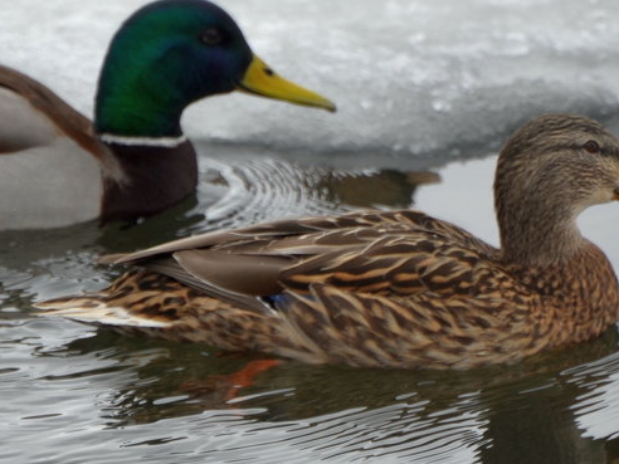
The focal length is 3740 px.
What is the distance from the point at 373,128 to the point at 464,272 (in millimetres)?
2934

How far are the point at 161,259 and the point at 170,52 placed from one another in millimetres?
2410

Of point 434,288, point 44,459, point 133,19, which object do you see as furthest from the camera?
point 133,19

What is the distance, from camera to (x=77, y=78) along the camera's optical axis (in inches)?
531

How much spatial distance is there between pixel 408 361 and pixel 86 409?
3.55 feet

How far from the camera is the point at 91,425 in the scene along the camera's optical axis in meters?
8.71

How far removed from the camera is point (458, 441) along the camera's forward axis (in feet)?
28.3

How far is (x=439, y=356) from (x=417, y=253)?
371mm

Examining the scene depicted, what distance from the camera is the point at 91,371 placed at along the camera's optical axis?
9.45 metres

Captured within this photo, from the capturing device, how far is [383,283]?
9.80 m

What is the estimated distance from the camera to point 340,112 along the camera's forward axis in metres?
12.9

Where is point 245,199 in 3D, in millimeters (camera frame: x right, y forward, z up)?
(-208, 12271, 107)

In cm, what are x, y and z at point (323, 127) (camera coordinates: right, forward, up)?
(5, 1293, 36)

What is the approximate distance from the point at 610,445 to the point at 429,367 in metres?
1.17

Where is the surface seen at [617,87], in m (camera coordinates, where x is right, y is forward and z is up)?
(1.07, 13.04, 0.50)

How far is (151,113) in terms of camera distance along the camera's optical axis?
12.3 meters

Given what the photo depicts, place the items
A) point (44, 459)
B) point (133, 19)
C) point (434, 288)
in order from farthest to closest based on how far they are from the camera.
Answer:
point (133, 19)
point (434, 288)
point (44, 459)

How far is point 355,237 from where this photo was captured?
10036mm

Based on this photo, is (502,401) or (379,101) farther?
(379,101)

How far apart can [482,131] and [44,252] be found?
185 cm

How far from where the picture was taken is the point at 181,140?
40.6 ft

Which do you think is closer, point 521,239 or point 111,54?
point 521,239
